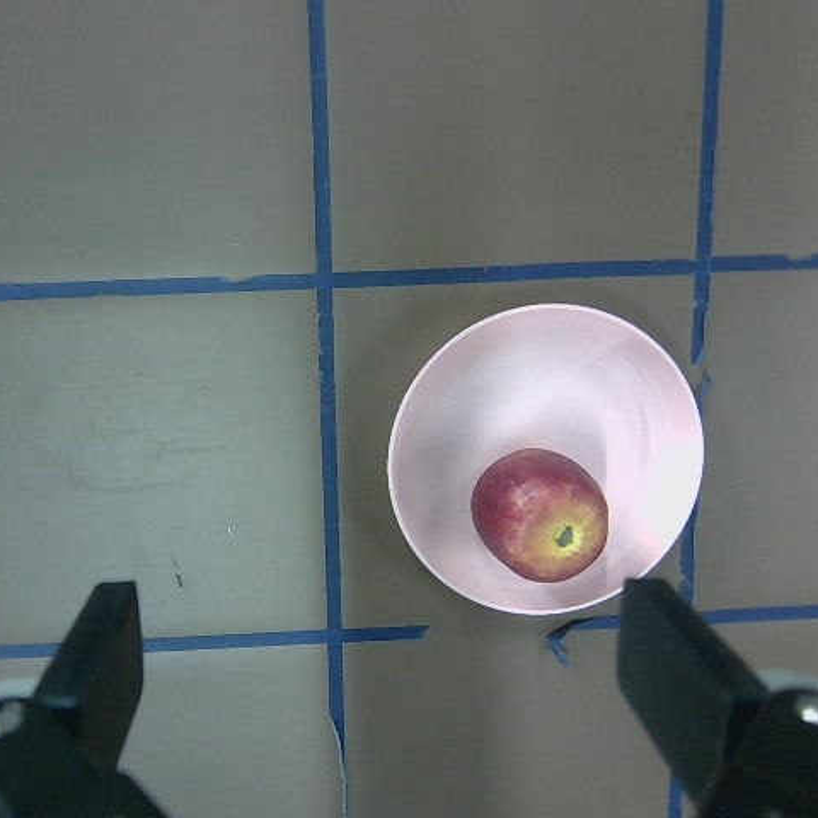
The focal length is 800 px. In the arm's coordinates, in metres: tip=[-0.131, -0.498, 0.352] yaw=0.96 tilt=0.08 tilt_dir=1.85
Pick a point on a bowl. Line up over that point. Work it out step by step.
Bowl: pixel (566, 379)
Spot straight below the gripper: (324, 387)
Offset right in the image ~ 0.154 m
Offset up in the image ~ 0.003 m
Image right, in the arm's axes = (cos(yaw), sin(yaw)) = (cos(0.96), sin(0.96)) = (0.574, 0.819)
Image up, in the arm's axes = (-sin(yaw), cos(yaw)) = (-0.819, 0.574)
Move = offset right * image right + offset up * image up = 0.154 * (0.574, 0.819) + 0.003 * (-0.819, 0.574) = (0.086, 0.128) m
Target = tip + move = (-0.131, -0.498) + (0.086, 0.128) = (-0.045, -0.370) m
Distance to move = sqrt(0.086**2 + 0.128**2) = 0.154 m
Already lined up (within 0.02 m)? 0.154 >= 0.02, so no
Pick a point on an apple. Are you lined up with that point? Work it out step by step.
Apple: pixel (539, 512)
Spot straight below the gripper: (324, 387)
Offset right in the image ~ 0.119 m
Offset up in the image ~ -0.065 m
Image right, in the arm's axes = (cos(yaw), sin(yaw)) = (cos(0.96), sin(0.96)) = (0.574, 0.819)
Image up, in the arm's axes = (-sin(yaw), cos(yaw)) = (-0.819, 0.574)
Move = offset right * image right + offset up * image up = 0.119 * (0.574, 0.819) + (-0.065) * (-0.819, 0.574) = (0.122, 0.060) m
Target = tip + move = (-0.131, -0.498) + (0.122, 0.060) = (-0.009, -0.438) m
Distance to move = sqrt(0.122**2 + 0.060**2) = 0.136 m
Lined up (within 0.02 m)? 0.136 >= 0.02, so no
